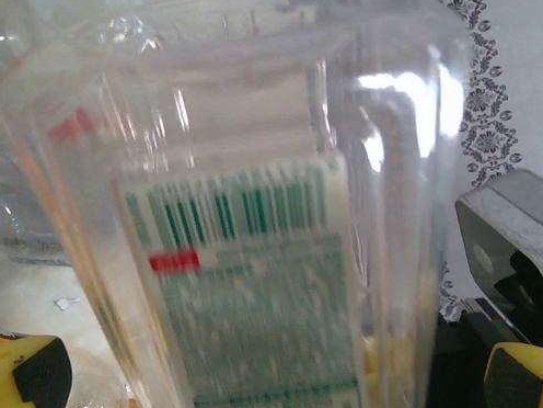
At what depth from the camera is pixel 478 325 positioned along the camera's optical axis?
157 mm

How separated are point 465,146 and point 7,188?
0.571 metres

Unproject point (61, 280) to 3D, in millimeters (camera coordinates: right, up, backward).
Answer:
(-125, -45, -257)

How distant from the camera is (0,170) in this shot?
192 millimetres

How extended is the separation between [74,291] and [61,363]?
186 millimetres

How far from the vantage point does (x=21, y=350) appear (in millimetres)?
82

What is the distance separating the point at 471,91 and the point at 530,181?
1.683 feet

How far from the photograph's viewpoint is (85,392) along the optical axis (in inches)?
7.83

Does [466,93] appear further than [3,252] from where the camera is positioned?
Yes

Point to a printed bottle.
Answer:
(261, 267)

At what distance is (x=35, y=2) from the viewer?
27.7cm

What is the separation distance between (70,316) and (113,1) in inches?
9.33

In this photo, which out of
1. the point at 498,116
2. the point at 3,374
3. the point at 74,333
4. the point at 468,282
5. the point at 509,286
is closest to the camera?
the point at 3,374

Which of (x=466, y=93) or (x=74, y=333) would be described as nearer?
(x=74, y=333)

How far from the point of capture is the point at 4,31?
0.663 feet

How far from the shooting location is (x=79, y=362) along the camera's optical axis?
20.3cm

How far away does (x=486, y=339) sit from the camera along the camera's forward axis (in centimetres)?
14.8

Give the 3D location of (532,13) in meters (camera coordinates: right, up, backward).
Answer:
(0.321, 0.234, -0.521)
